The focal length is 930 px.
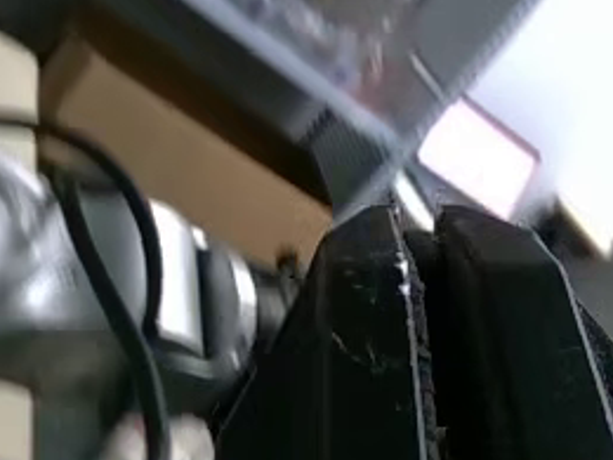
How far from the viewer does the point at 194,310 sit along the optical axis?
29.1cm

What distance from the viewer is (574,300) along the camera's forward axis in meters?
0.072

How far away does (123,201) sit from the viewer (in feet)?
0.916

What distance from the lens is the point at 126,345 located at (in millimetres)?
255

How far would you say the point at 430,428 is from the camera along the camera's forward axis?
6.3 cm

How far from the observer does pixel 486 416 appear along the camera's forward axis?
6.5 centimetres
